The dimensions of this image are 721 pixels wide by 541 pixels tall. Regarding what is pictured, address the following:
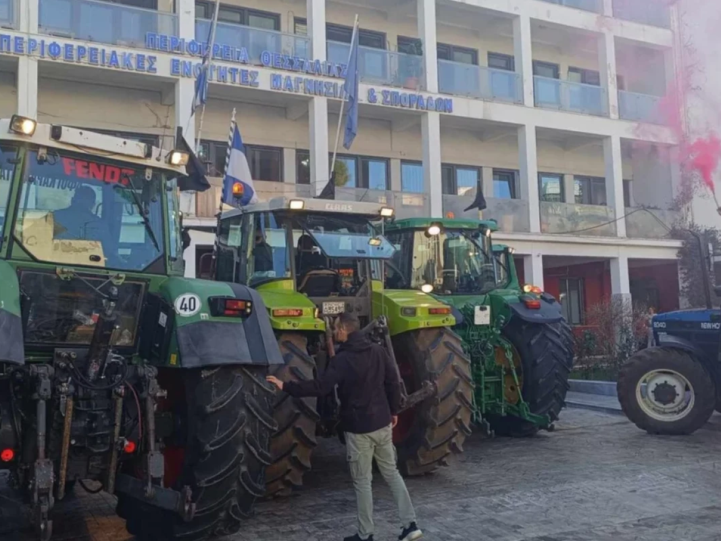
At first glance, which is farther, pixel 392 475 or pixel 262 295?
pixel 262 295

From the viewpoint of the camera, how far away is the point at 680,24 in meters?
22.8

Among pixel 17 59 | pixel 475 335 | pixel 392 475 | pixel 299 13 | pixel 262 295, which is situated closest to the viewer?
pixel 392 475

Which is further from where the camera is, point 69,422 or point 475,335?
point 475,335

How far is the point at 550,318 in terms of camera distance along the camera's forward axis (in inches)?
331

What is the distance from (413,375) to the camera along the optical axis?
6.93 metres

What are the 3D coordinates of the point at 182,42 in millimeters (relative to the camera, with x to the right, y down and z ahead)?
(-3866, -4930, 15651)

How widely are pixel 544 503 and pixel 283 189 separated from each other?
1228 centimetres

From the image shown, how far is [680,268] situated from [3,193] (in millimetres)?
22067

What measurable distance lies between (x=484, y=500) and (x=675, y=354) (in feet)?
13.6

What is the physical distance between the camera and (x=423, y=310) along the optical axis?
22.6 ft

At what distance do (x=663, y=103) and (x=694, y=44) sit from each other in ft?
8.08

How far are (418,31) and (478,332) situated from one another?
42.7ft

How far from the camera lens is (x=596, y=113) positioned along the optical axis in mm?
21196

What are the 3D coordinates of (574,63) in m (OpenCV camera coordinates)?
(6.85, -6.64, 23.15)

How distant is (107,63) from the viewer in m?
14.8

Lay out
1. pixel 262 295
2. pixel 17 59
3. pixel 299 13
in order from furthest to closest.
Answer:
pixel 299 13
pixel 17 59
pixel 262 295

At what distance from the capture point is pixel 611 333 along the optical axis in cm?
1632

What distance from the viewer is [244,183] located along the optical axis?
10.2m

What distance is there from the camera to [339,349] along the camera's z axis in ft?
17.3

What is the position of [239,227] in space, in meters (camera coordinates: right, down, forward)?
(-1.30, -0.46, 7.76)

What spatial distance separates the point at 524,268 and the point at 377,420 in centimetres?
1595

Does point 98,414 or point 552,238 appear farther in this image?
point 552,238
